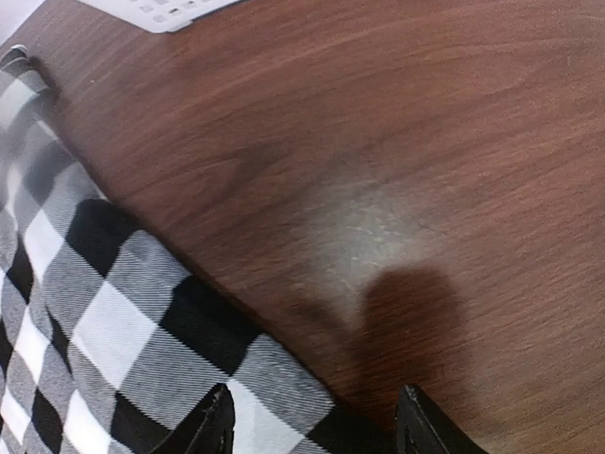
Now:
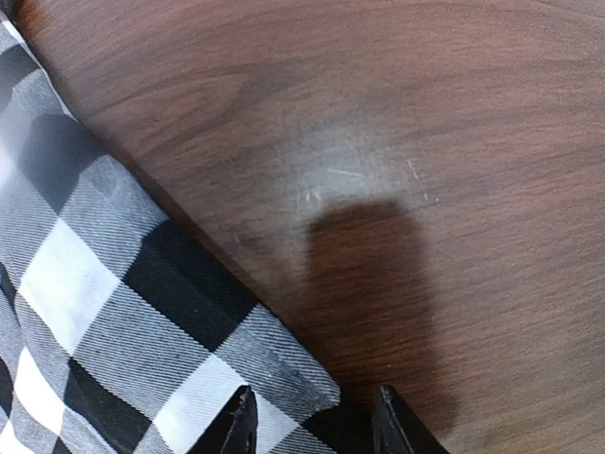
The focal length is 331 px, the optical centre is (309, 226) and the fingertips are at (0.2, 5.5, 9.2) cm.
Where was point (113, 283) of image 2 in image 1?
[151, 327]
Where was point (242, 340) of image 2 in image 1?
[253, 363]
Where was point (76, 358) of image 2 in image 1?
[121, 391]
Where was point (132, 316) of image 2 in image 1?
[167, 352]
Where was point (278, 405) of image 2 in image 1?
[284, 420]
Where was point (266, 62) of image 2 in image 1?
[253, 147]
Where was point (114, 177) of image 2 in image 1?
[148, 246]
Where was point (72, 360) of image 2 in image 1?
[118, 394]
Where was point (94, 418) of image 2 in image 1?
[137, 445]
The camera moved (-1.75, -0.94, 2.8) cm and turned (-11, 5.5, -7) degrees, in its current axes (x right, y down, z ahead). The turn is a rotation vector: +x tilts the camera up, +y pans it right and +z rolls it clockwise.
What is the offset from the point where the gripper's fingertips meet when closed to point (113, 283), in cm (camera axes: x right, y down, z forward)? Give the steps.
Same point in image 1: (151, 327)
Lens distortion: too large to triangulate
Depth ≈ 9.9 cm
Right of the camera ≈ -6.8 cm
Down from the camera ≈ 1.9 cm
Offset = (right, down, depth) - fingertips = (-6.8, 1.9, 9.9) - (0.2, 5.5, 9.2) = (-7.0, -3.6, 0.7) cm
Would closing now pinch that exact spot? no
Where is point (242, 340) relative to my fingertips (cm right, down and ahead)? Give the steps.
Same point in image 1: (253, 363)
Lens distortion: too large to triangulate
Depth ≈ 9.5 cm
Right of the camera ≈ -2.1 cm
Down from the camera ≈ 3.4 cm
Offset = (right, down, depth) - fingertips = (-2.1, 3.4, 9.5) - (0.2, 5.5, 9.2) = (-2.3, -2.1, 0.3) cm
Would closing now pinch that exact spot? maybe
